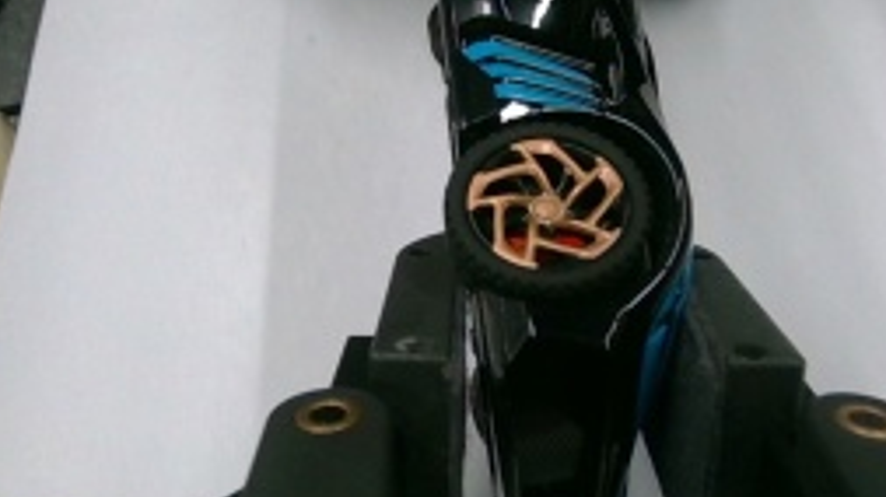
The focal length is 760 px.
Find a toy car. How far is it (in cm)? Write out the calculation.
Pixel: (565, 194)
Opposite edges: (448, 207), (685, 189)
Apparent size = √((685 - 448)² + (207 - 189)²) = 238 px
Physical size ≈ 2.2 cm
Distance from the camera = focal length × physical size / apparent size = 760 × 2.2 / 238 = 7.0 cm
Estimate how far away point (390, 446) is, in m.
0.065
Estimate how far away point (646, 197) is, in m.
0.069
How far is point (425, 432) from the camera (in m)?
0.071
